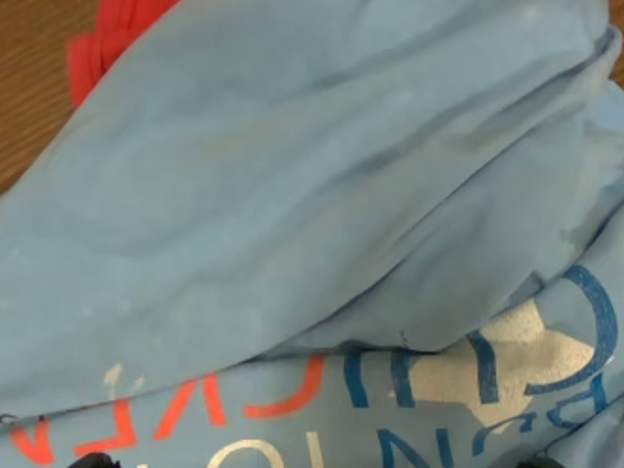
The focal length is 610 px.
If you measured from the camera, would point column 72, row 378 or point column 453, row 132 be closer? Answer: point column 453, row 132
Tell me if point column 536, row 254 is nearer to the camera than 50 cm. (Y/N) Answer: Y
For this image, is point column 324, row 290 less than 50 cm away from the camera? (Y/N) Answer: Y
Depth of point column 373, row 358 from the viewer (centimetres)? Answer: 26.2
